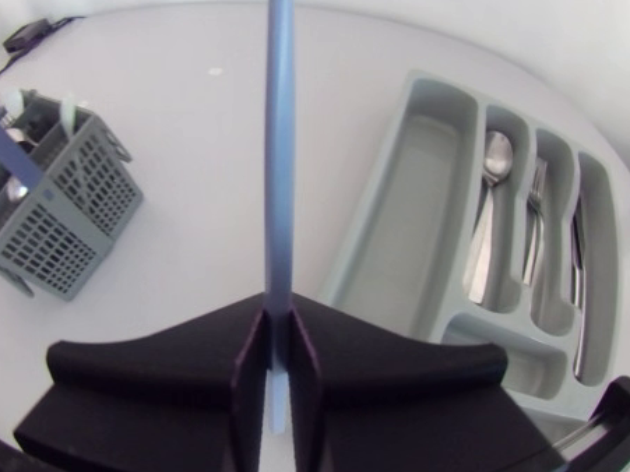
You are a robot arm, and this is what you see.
Operator: What distance is the point at (342, 127) from the camera at (mm)? Digits only.
Robot: 342
Operator: From where the camera sits, does the point at (524, 302) lie nearer than the point at (411, 164)? Return a boolean.
Robot: true
Operator: How much distance separates the camera from the point at (355, 282) (mm)? Digits only.
Robot: 259
Operator: which one is more distant the point at (317, 2) or the point at (440, 97)
Robot: point at (317, 2)
Operator: Checking: how far is the organizer located at (408, 219) from the point at (355, 282) (mm)? Digits only.
Robot: 80
Operator: What's the as-the-crow-flies distance from the point at (186, 50) to the point at (524, 302) (mm)? Digits only.
Robot: 568
